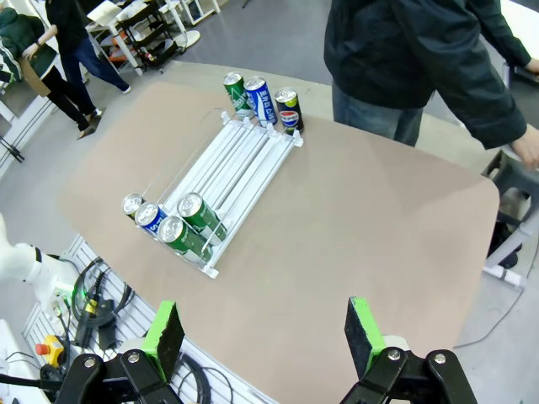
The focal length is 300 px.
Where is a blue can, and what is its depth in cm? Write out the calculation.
Pixel: (148, 218)
Edges: (143, 228), (157, 205)
Size in pixels = sqrt((157 - 143)^2 + (228 - 205)^2) = 27 px
True size ≈ 4.9 cm
Depth = focal length * true size / size in pixels = 300 * 4.9 / 27 = 54.4 cm
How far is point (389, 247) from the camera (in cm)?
54.7
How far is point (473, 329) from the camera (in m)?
1.157
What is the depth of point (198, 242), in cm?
56.2
